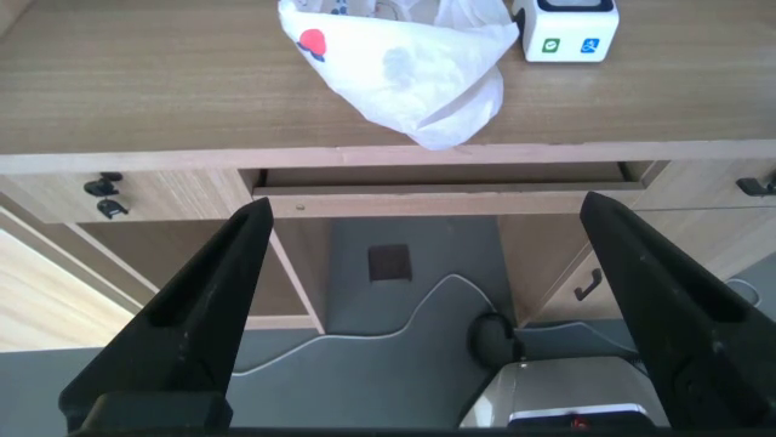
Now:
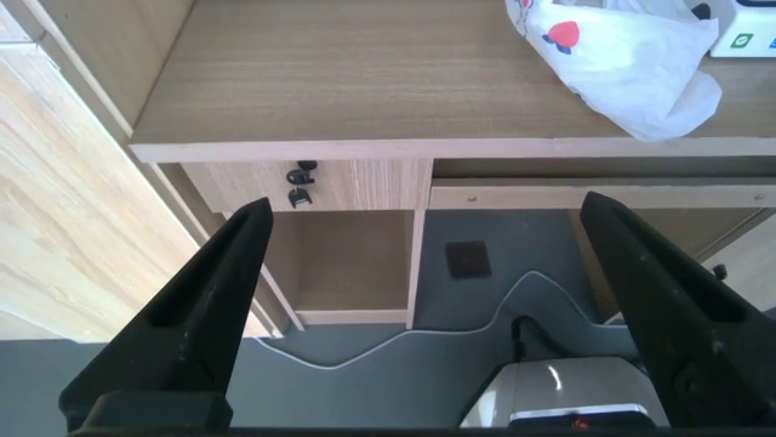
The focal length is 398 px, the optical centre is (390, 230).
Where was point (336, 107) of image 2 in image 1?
[129, 118]
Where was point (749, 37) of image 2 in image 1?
[557, 41]
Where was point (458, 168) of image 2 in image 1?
[286, 176]
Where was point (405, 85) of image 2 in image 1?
[207, 94]
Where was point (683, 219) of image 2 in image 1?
[563, 223]
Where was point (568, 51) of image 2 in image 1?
[321, 59]
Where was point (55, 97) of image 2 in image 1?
out of view
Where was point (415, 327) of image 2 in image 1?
[328, 332]
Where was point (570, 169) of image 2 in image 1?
[398, 176]
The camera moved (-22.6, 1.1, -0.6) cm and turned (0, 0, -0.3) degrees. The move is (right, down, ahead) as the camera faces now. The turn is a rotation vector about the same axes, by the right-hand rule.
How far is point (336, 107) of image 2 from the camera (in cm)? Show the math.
Match in image 1: (129, 118)
Lens distortion: small
With the camera's turn undone = (129, 118) rotated by (0, 0, 0.3) degrees = (130, 117)
Parallax in x = 130 - 336 = -206 px
Pixels from centre = 130 - 390 = -260 px
Depth = (focal length * move right - pixels from centre * move ahead) / parallax = (398 * (-22.6) - (-260) * (-0.6)) / (-206) = (-8994.8 - 156) / (-206) = -9150.8 / (-206) = 44.4 cm
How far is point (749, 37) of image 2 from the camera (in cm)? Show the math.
Match in image 1: (557, 41)
Lens distortion: small
With the camera's turn undone = (557, 41) rotated by (0, 0, 0.3) degrees = (558, 42)
Parallax in x = 558 - 749 = -191 px
Pixels from centre = 558 - 390 = 168 px
Depth = (focal length * move right - pixels from centre * move ahead) / parallax = (398 * (-22.6) - 168 * (-0.6)) / (-191) = (-8994.8 - (-100.8)) / (-191) = -8894 / (-191) = 46.6 cm
